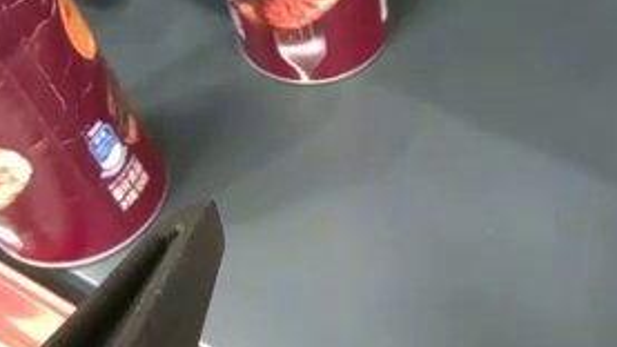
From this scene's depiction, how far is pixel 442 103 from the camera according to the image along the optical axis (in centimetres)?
29.2

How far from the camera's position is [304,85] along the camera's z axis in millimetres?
310

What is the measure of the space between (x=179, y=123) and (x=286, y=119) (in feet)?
0.138

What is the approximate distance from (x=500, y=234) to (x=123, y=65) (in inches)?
6.96

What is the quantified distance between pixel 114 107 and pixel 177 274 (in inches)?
5.78

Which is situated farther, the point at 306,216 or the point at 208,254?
the point at 306,216

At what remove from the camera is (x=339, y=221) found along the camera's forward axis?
10.41 inches

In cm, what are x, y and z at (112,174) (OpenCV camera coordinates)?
(-6.1, 0.1, 25.1)

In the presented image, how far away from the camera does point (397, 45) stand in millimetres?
317

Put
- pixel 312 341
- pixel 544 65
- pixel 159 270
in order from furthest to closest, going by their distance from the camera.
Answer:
1. pixel 544 65
2. pixel 312 341
3. pixel 159 270

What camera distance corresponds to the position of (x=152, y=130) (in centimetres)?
30.7

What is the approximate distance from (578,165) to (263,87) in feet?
0.429

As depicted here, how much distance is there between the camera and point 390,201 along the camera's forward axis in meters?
0.267

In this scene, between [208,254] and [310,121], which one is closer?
[208,254]

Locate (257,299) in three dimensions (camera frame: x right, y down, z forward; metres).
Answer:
(-0.016, 0.042, 0.249)

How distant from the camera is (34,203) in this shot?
0.800ft

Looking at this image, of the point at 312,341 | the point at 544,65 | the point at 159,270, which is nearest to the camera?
the point at 159,270

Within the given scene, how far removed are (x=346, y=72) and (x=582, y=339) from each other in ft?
0.485

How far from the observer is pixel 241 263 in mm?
260

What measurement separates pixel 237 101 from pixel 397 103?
0.065 meters

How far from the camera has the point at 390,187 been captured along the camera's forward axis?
0.270 m

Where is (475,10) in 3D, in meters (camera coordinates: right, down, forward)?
(0.074, -0.072, 0.324)
